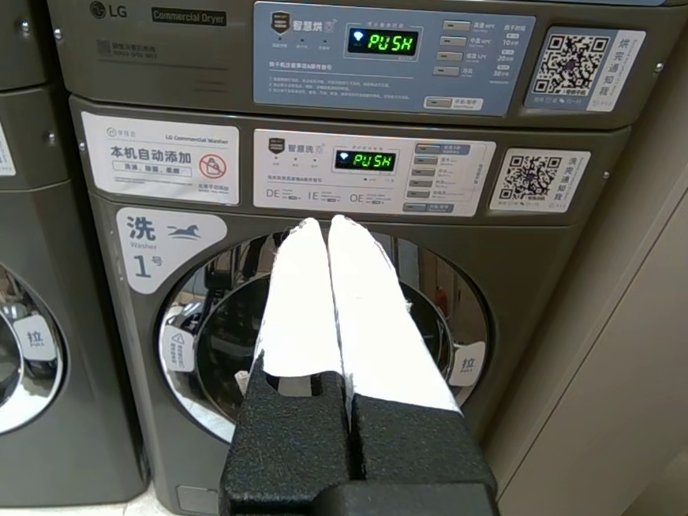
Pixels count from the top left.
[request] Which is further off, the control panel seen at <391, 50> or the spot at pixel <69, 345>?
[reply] the spot at pixel <69, 345>
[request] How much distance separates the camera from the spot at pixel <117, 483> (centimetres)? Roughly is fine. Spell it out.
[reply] one hundred nine centimetres
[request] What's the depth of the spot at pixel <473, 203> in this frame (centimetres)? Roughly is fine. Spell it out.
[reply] sixty-six centimetres
